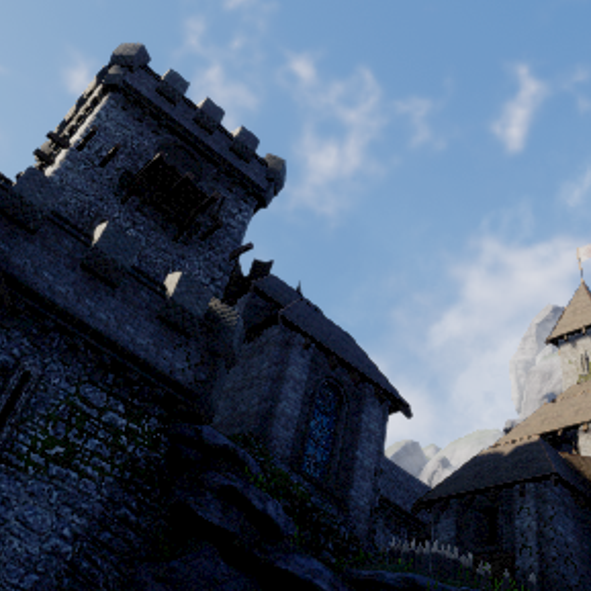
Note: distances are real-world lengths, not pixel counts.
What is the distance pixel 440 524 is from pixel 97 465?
57.1 feet

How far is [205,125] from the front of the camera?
34153 mm

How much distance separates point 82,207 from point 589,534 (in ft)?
80.9

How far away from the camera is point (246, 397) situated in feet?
79.7

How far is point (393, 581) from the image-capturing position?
19739 mm

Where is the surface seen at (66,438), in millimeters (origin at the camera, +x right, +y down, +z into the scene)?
(-6407, 3819, 18446)

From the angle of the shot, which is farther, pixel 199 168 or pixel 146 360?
pixel 199 168

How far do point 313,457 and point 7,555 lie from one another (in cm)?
1107

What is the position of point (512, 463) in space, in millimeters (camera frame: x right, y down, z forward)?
(9194, 6944, 30218)

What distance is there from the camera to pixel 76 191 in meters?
28.1

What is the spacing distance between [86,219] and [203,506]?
46.8 ft

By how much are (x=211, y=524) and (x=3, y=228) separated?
1038 cm

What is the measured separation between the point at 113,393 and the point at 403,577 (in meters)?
9.76

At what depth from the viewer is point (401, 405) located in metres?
27.7

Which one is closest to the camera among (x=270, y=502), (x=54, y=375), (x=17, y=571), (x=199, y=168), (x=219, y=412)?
(x=17, y=571)

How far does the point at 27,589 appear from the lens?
1660 cm

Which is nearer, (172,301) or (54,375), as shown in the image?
(54,375)

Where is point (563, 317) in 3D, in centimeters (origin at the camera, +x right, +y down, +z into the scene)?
(1885, 120, 4859)

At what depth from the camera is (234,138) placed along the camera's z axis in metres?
35.5

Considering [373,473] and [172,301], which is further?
[373,473]

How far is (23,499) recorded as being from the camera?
56.4ft

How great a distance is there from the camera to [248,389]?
2453 centimetres

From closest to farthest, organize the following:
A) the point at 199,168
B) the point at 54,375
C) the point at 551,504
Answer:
the point at 54,375 < the point at 551,504 < the point at 199,168
